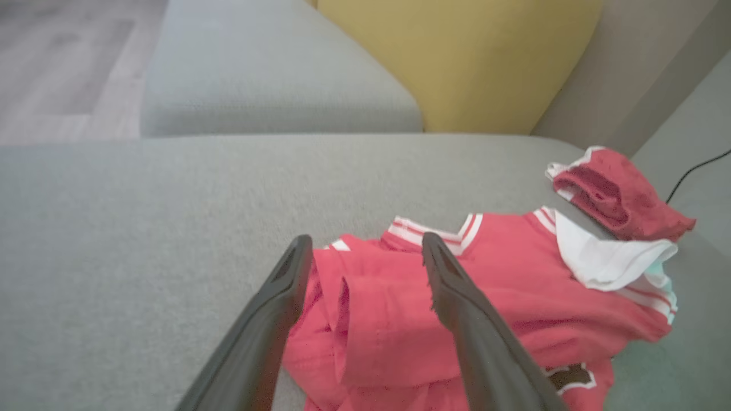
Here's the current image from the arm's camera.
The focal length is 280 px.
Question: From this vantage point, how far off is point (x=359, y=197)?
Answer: Estimated at 0.288 meters.

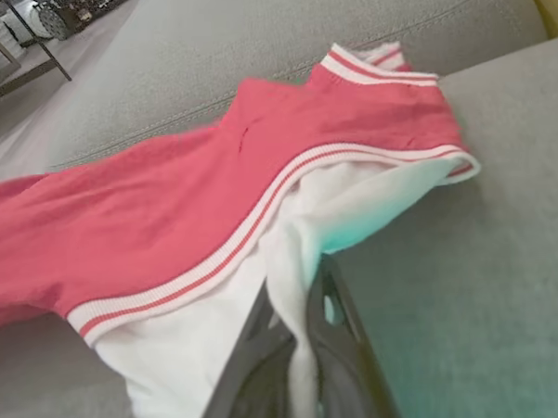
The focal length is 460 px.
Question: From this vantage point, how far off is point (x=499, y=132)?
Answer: Estimated at 0.186 meters.

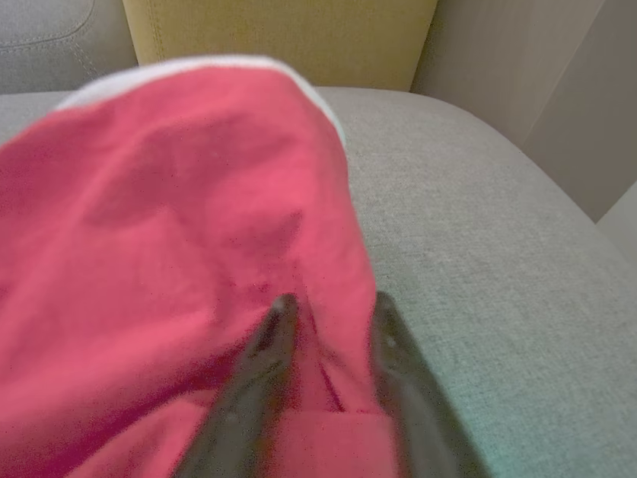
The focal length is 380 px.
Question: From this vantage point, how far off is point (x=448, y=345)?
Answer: Estimated at 0.147 meters.

